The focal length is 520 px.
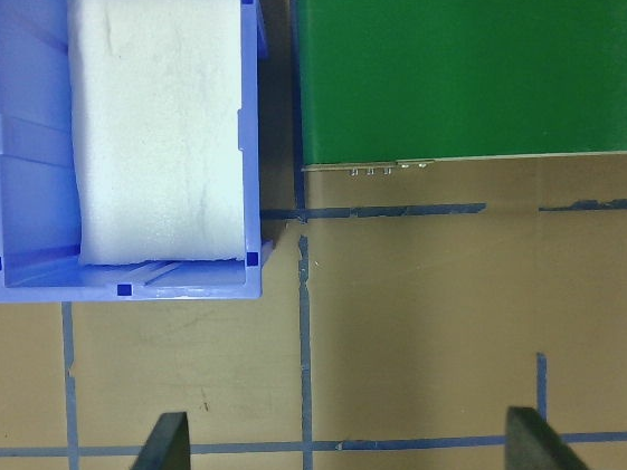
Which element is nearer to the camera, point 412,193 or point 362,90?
point 362,90

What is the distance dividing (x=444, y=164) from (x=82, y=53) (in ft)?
1.173

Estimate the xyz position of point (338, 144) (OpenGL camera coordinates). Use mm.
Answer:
(21, 77, -439)

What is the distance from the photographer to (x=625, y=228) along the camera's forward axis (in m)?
0.521

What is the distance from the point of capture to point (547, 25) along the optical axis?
438 millimetres

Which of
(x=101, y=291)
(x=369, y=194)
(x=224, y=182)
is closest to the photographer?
(x=101, y=291)

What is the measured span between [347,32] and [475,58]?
0.111 m

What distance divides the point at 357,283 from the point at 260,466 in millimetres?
213

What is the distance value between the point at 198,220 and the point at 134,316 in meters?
0.127

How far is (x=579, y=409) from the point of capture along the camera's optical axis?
0.532 metres

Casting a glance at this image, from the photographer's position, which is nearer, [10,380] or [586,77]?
[586,77]

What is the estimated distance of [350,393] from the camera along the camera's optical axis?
0.526 metres

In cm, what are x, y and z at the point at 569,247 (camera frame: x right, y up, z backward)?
(25.6, -1.2, -52.1)

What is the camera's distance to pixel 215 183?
1.558ft

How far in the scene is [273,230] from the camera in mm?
514

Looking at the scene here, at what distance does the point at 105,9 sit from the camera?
1.538 ft

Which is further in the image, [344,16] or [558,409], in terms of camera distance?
[558,409]

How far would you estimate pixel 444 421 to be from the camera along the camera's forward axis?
1.739ft

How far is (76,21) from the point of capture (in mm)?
468

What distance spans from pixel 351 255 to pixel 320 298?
0.054m

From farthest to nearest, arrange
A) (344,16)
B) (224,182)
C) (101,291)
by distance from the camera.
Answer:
(224,182)
(344,16)
(101,291)

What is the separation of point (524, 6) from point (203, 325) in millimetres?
413

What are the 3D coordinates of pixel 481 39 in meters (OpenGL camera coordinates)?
(0.141, 0.165, -0.438)
